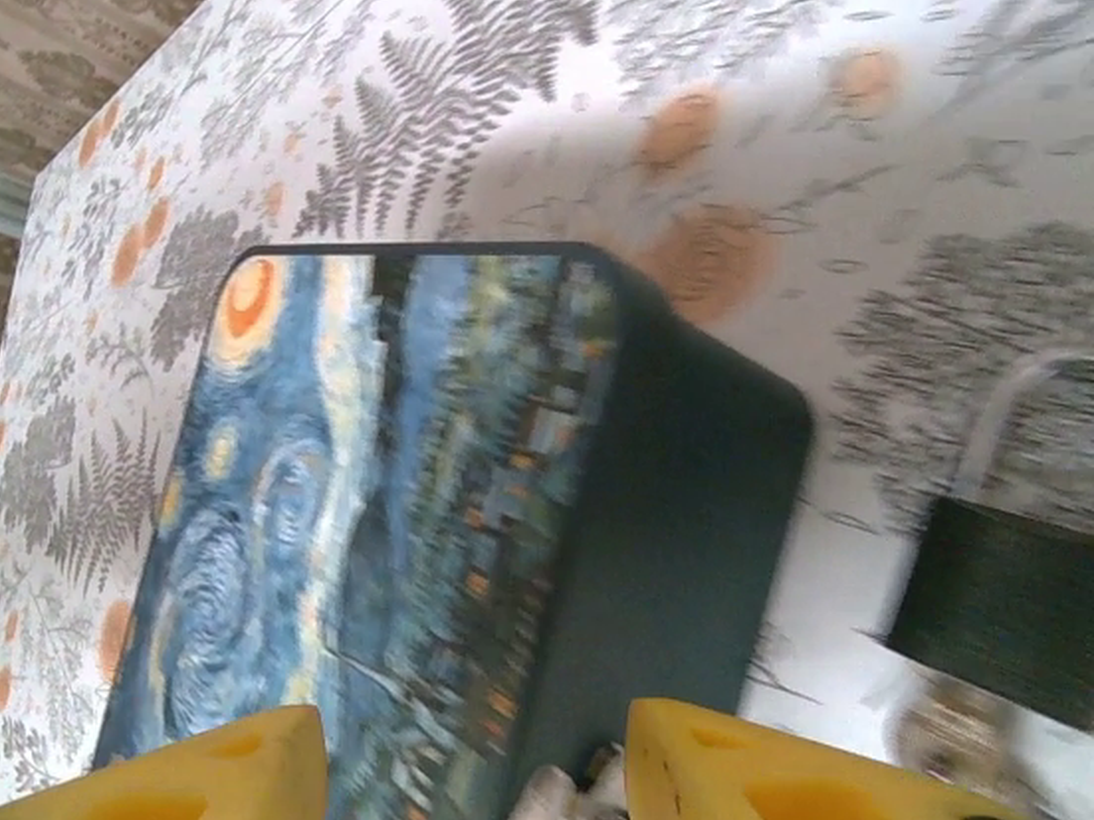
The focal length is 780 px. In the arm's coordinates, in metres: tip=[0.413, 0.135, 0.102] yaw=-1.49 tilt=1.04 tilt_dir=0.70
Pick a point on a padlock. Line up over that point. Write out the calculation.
Padlock: pixel (985, 587)
Spot straight below the gripper: (566, 733)
Gap right in the picture ≈ 0.041 m
Gap up in the picture ≈ 0.020 m
Picture right, in the arm's axes = (cos(yaw), sin(yaw)) = (cos(-1.49), sin(-1.49)) = (0.081, -0.997)
Picture up, in the arm's axes = (-sin(yaw), cos(yaw)) = (0.997, 0.081)
Move = gap right × picture right + gap up × picture up = 0.041 × (0.081, -0.997) + 0.020 × (0.997, 0.081) = (0.023, -0.039) m
Goal = tip + move = (0.413, 0.135) + (0.023, -0.039) = (0.436, 0.096) m
Distance to move = √(0.023² + (-0.039)²) = 0.045 m
Lined up already (within 0.02 m)? 0.045 ≥ 0.02, so no
